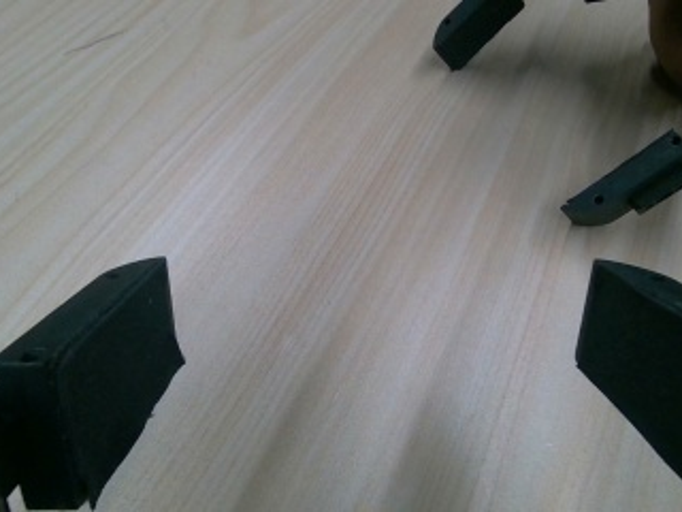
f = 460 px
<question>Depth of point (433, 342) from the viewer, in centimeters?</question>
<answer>15.1 centimeters</answer>
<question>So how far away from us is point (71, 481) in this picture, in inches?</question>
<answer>2.4 inches</answer>
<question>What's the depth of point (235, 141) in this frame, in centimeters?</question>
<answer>18.8 centimeters</answer>
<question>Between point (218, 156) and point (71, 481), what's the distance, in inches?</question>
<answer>5.5 inches</answer>
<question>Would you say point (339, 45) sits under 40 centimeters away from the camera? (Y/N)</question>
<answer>Y</answer>
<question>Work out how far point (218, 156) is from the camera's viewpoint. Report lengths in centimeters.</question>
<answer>18.3 centimeters</answer>
